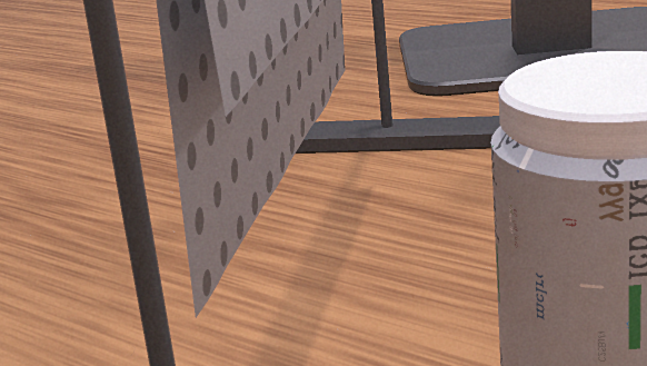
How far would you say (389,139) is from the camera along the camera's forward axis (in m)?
0.682

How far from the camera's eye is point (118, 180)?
0.926 feet

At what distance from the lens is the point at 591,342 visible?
36.6 centimetres

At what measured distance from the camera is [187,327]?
0.498 m

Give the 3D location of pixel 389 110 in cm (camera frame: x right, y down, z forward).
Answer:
(4.1, -4.4, 68.8)

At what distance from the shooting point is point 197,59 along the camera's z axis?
0.365m

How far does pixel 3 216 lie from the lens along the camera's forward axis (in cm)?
64.8

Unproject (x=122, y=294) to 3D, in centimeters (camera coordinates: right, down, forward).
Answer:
(-9.6, 5.3, 53.7)

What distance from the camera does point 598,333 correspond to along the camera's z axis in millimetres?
364

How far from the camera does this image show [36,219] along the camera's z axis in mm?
638

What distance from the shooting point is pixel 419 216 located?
1.931ft

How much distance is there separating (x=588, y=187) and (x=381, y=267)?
0.658ft

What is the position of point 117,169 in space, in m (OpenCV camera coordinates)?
(-0.052, -0.003, 0.281)

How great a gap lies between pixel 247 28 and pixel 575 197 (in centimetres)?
11.8
